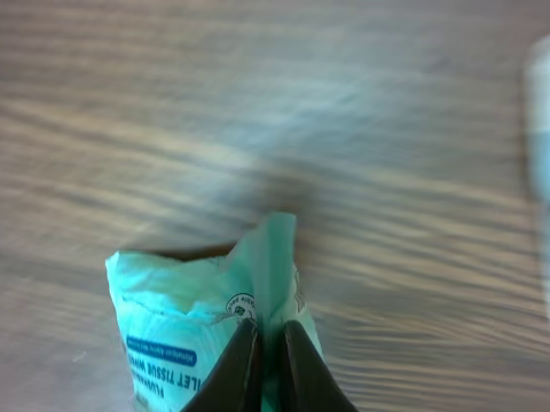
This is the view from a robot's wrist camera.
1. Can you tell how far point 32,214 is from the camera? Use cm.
17.6 centimeters
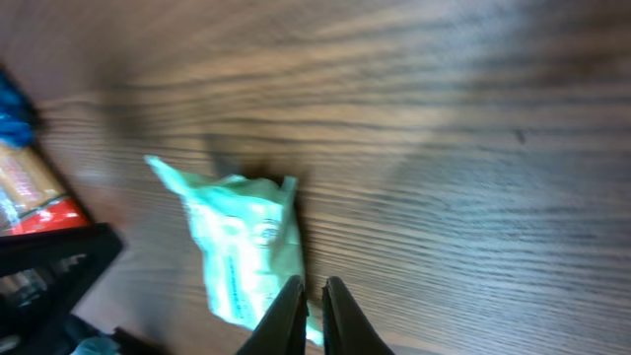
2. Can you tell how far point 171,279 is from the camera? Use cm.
31.6 centimeters
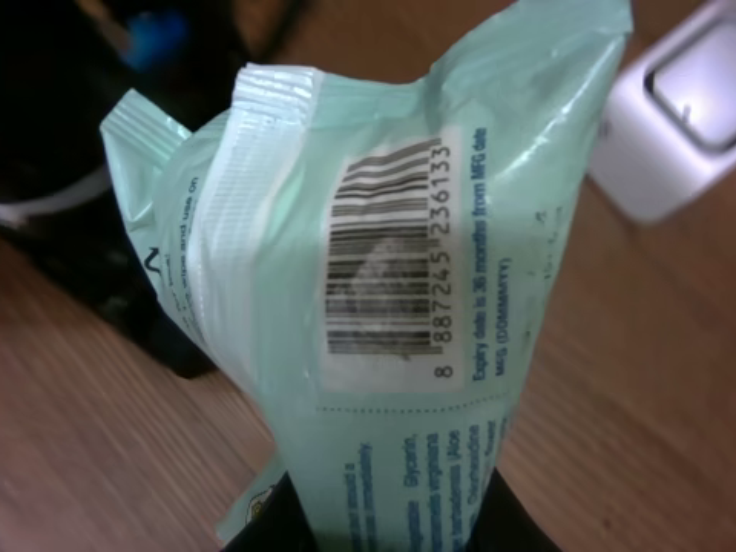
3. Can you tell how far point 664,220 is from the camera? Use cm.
35.1 centimeters
